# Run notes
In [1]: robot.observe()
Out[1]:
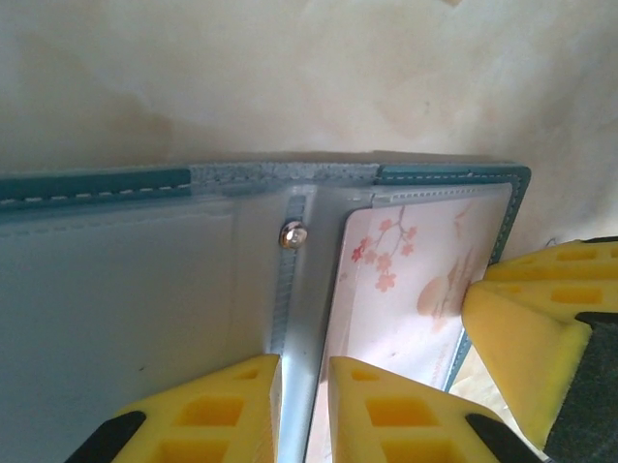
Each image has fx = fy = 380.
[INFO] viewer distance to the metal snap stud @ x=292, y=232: 8 centimetres
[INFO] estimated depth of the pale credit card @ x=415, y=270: 10 centimetres
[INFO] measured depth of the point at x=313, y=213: 8 centimetres
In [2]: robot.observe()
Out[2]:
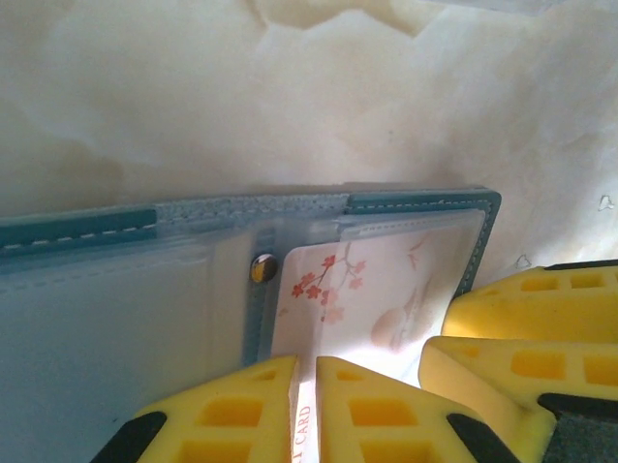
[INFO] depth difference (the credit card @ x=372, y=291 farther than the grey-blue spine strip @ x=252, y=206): 2 centimetres
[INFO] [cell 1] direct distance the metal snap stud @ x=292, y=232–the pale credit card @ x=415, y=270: 4 centimetres
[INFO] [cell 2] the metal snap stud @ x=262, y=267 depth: 8 centimetres
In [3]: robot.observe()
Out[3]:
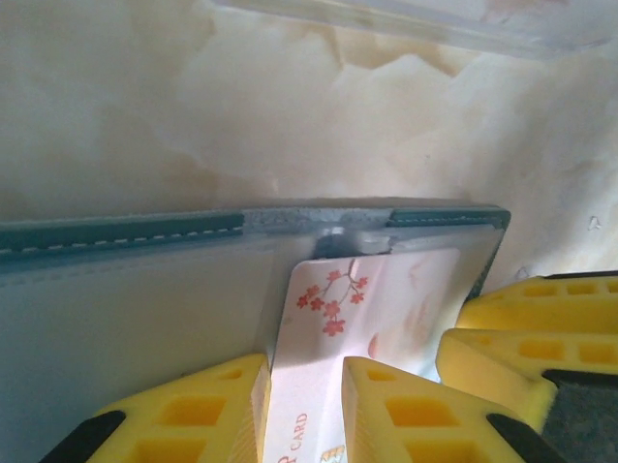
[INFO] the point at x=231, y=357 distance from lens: 9 centimetres
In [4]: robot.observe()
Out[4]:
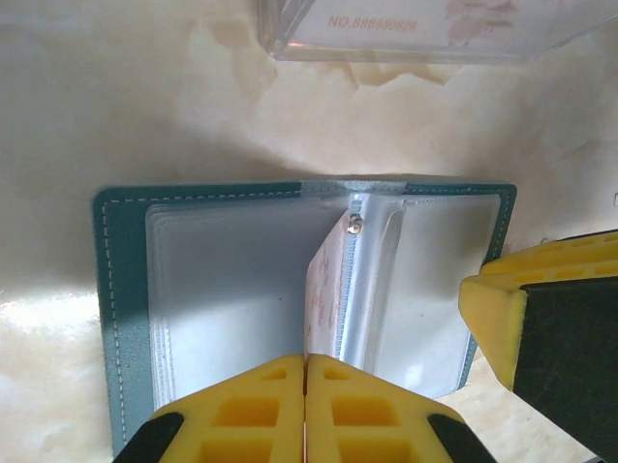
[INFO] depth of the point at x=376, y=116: 13 centimetres
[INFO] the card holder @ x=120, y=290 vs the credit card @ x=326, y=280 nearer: the card holder
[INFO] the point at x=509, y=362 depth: 12 centimetres
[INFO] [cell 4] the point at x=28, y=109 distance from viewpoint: 9 centimetres
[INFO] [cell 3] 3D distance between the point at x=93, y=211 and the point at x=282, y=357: 6 centimetres
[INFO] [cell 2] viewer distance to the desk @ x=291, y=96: 7 centimetres
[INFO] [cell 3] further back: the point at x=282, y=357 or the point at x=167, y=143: the point at x=282, y=357
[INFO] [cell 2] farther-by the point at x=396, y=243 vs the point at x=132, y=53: 4 centimetres
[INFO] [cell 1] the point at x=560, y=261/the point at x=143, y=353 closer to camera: the point at x=143, y=353
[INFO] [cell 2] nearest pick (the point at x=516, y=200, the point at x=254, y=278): the point at x=254, y=278
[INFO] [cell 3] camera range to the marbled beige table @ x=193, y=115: 7 centimetres
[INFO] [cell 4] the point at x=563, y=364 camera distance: 11 centimetres
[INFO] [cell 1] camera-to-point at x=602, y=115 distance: 13 centimetres
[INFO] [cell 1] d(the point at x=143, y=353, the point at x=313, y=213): 4 centimetres
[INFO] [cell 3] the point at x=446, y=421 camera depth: 7 centimetres
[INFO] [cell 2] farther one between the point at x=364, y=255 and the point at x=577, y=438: the point at x=364, y=255
